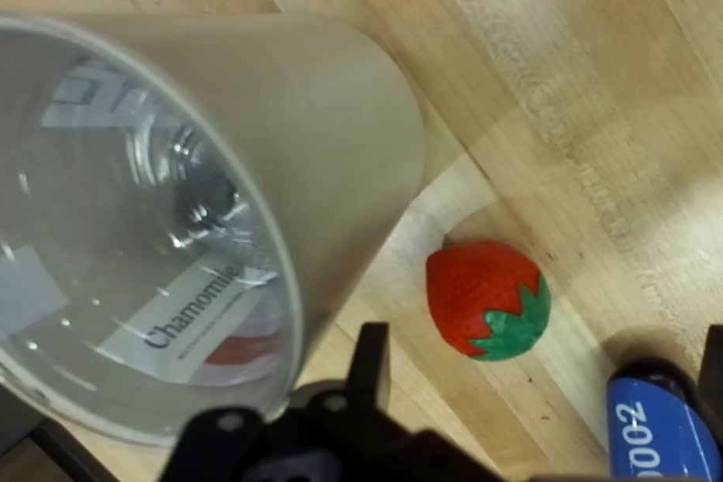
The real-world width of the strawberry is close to 4.4 centimeters.
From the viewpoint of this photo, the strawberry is 19.8 centimeters away.
